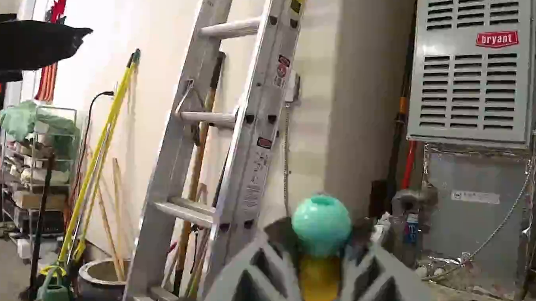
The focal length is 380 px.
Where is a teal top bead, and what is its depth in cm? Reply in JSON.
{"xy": [321, 221], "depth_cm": 9.7}
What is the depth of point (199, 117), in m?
1.218
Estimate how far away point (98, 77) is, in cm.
236.4
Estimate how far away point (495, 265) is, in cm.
116.5
